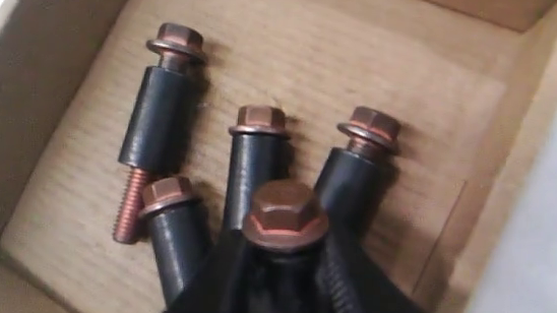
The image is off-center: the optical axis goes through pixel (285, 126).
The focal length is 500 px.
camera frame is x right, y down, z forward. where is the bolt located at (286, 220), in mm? (1, 20, 105)
